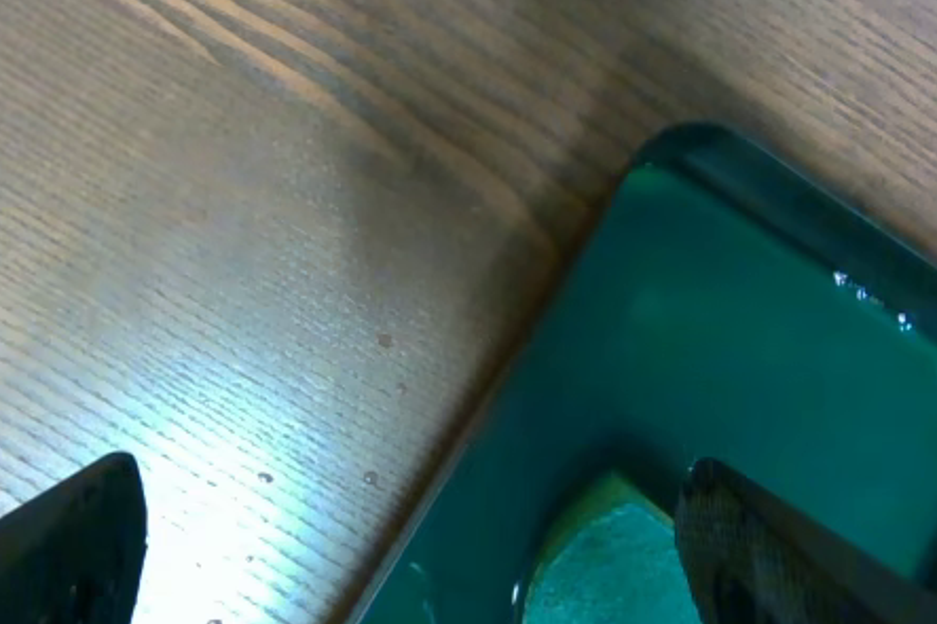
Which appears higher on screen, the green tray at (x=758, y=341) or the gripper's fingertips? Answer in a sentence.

The green tray at (x=758, y=341) is higher in the picture.

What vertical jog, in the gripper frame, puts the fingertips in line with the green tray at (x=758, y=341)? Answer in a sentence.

The up/down offset of the green tray at (x=758, y=341) from the tool axis, in the gripper frame, is 6.8 cm down.

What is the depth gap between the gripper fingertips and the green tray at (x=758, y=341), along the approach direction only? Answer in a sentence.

Moving straight along its axis, the tool tip reaches the level of the green tray at (x=758, y=341) after 14.1 cm.

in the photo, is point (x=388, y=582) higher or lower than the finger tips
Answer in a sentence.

In the photo, point (x=388, y=582) appears lower than the finger tips.

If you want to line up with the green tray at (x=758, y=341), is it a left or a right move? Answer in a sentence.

To center on the green tray at (x=758, y=341), the arm must translate right.

